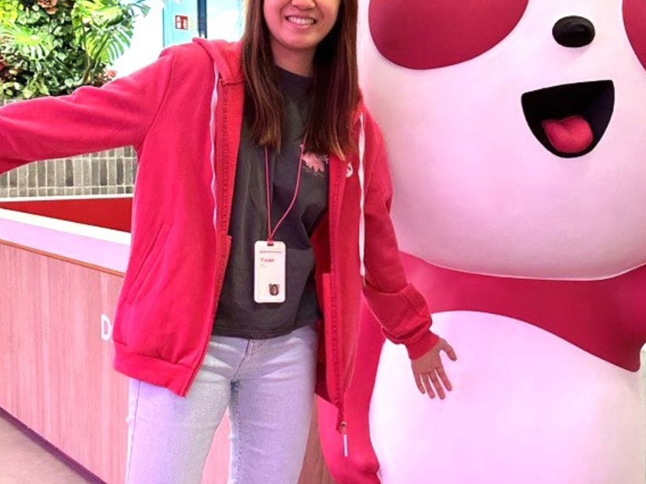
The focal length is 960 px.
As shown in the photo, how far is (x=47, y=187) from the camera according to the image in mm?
6688

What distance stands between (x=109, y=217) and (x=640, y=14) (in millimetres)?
4235

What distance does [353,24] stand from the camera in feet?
5.71

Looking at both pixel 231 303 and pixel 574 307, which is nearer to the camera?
pixel 231 303

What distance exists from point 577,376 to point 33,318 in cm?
267

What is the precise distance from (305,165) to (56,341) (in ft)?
7.85

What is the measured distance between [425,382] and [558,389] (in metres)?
0.28

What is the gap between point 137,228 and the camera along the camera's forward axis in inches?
67.9

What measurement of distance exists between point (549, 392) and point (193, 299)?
829 mm

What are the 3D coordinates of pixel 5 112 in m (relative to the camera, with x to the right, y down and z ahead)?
(-0.53, -0.22, 1.62)

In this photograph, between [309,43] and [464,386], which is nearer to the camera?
[309,43]

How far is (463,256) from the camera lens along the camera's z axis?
2.11m

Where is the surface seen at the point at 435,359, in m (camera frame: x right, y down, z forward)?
(0.24, 0.25, 2.02)

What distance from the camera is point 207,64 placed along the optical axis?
5.61 feet

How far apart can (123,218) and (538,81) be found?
162 inches

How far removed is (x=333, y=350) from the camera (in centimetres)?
184

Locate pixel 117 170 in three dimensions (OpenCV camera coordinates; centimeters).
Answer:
(-150, -52, 700)

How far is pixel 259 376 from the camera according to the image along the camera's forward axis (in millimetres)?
1801

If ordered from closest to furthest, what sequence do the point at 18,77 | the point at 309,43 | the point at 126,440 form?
the point at 309,43 < the point at 126,440 < the point at 18,77

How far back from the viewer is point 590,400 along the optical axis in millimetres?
2047

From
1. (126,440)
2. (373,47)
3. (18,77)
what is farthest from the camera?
(18,77)

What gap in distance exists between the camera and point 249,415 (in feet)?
6.05
